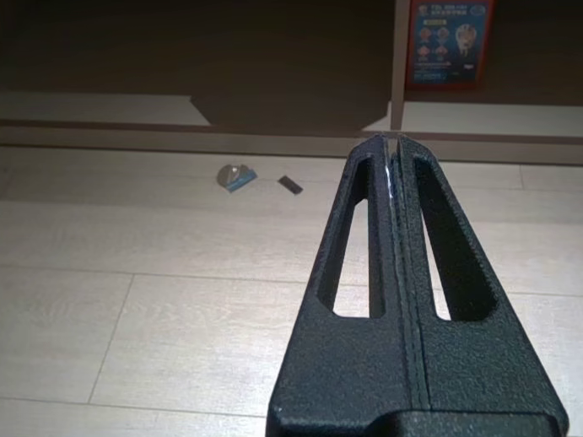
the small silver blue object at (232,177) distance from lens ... 38 inches.
